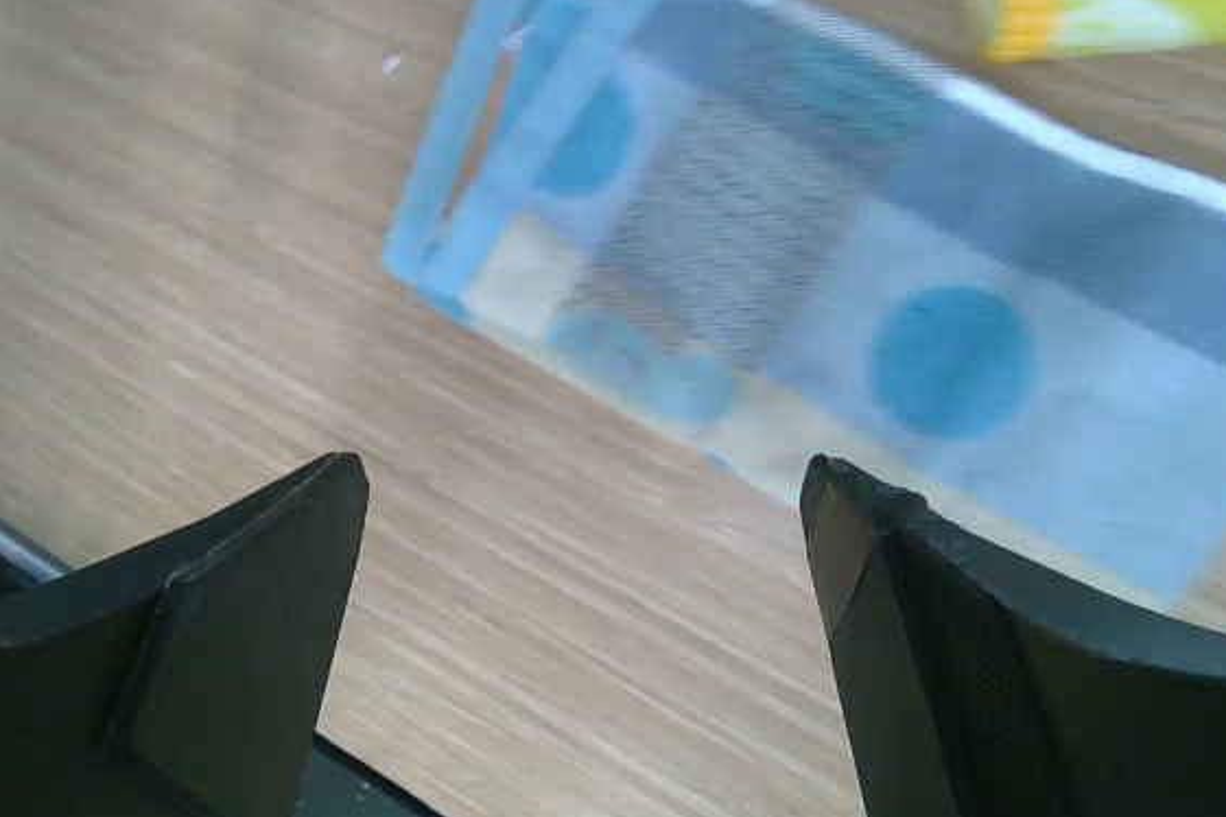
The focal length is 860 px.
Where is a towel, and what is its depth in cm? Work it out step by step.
Location: (794, 241)
Edge pixels: (770, 493), (958, 74)
Span in pixels = sqrt((958 - 770)**2 + (493 - 74)**2) = 459 px
True span ~ 12.8 cm
Distance from the camera = focal length * true span / span in pixels = 860 * 12.8 / 459 = 24.0 cm
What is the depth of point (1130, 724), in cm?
6.2
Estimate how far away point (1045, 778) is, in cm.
7.4
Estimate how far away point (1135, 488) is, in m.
0.226
